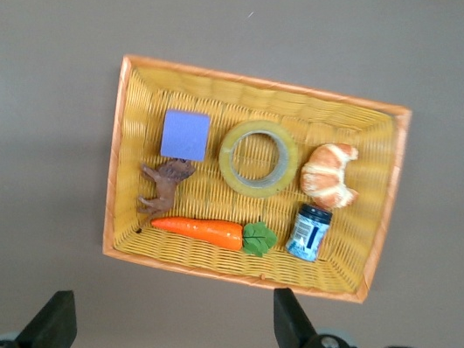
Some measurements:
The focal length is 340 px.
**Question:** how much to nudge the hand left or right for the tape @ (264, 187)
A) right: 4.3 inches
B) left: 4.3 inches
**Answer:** A

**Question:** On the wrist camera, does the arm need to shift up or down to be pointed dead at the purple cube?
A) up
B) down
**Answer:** A

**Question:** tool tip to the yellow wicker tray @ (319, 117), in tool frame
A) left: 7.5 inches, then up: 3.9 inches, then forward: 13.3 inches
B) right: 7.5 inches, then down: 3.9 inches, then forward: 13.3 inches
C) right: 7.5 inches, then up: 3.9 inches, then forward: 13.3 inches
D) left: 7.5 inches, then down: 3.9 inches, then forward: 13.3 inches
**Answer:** C

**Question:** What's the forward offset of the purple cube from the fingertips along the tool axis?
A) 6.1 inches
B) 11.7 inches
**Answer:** B

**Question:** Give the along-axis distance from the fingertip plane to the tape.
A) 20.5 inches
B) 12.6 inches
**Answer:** B

